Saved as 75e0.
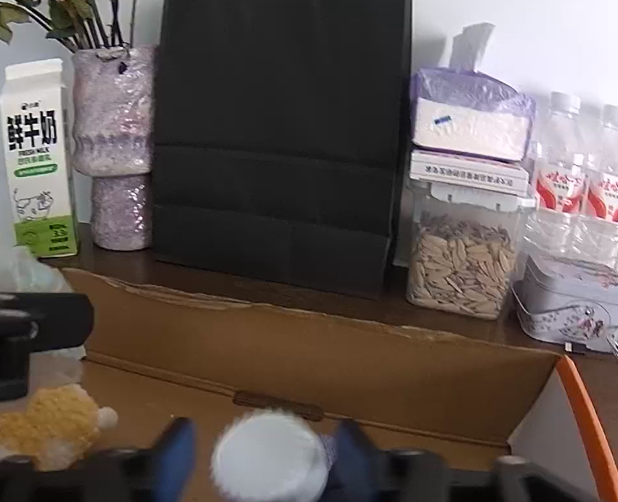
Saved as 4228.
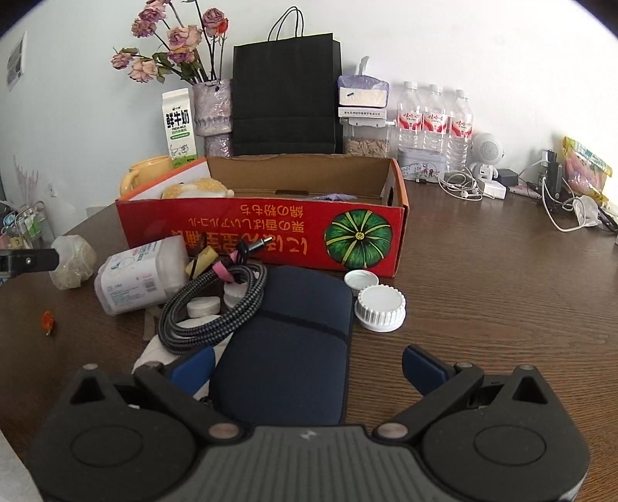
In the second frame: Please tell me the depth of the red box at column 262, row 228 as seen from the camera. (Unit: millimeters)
261 mm
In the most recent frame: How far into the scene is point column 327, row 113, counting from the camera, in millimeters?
546 mm
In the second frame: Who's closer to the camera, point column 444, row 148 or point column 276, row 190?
point column 276, row 190
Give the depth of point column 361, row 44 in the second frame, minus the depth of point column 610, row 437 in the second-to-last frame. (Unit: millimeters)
243 mm
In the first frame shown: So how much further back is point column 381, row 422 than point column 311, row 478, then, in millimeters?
167 mm
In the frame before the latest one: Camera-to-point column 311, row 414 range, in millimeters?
281 mm
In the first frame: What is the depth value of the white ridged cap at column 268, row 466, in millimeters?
113 mm
